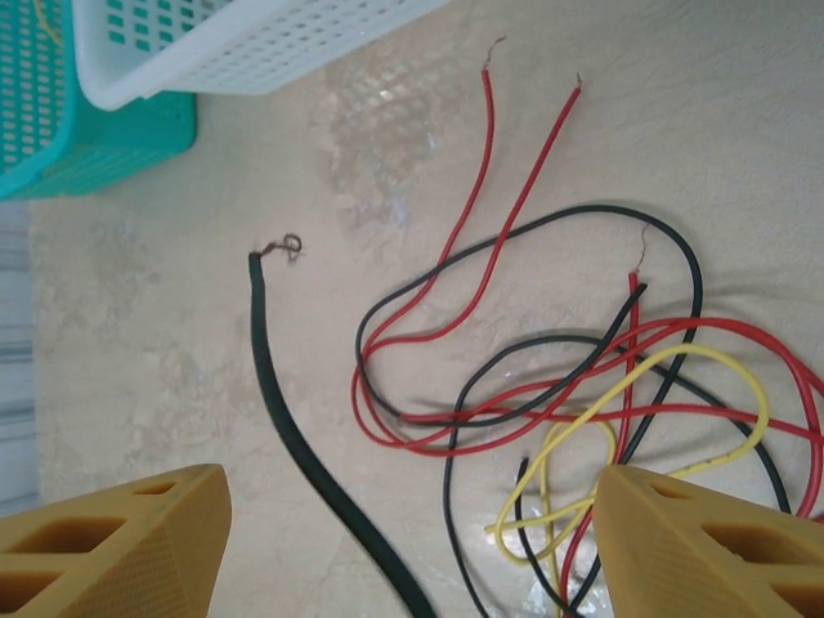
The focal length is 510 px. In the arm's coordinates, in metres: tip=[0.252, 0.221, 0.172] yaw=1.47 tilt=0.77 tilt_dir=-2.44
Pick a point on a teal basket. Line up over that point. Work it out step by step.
Teal basket: pixel (65, 147)
Spot straight below the gripper: (606, 399)
Offset right in the picture ≈ -0.290 m
Offset up in the picture ≈ 0.137 m
Picture right, in the arm's axes = (cos(yaw), sin(yaw)) = (cos(1.47), sin(1.47)) = (0.101, 0.995)
Picture up, in the arm's axes = (-sin(yaw), cos(yaw)) = (-0.995, 0.101)
Move = offset right × picture right + offset up × picture up = -0.290 × (0.101, 0.995) + 0.137 × (-0.995, 0.101) = (-0.166, -0.275) m
New position = tip + move = (0.252, 0.221) + (-0.166, -0.275) = (0.086, -0.054) m
Length of the move = √((-0.166)² + (-0.275)²) = 0.321 m
Lined up to begin with (within 0.02 m)? 0.321 ≥ 0.02, so no
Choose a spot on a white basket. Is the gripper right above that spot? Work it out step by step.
White basket: pixel (142, 48)
Spot straight below the gripper: (606, 399)
Offset right in the picture ≈ -0.255 m
Offset up in the picture ≈ 0.200 m
Picture right, in the arm's axes = (cos(yaw), sin(yaw)) = (cos(1.47), sin(1.47)) = (0.101, 0.995)
Picture up, in the arm's axes = (-sin(yaw), cos(yaw)) = (-0.995, 0.101)
Move = offset right × picture right + offset up × picture up = -0.255 × (0.101, 0.995) + 0.200 × (-0.995, 0.101) = (-0.225, -0.234) m
New position = tip + move = (0.252, 0.221) + (-0.225, -0.234) = (0.027, -0.013) m
Length of the move = √((-0.225)² + (-0.234)²) = 0.325 m
Lined up (within 0.02 m)? 0.325 ≥ 0.02, so no
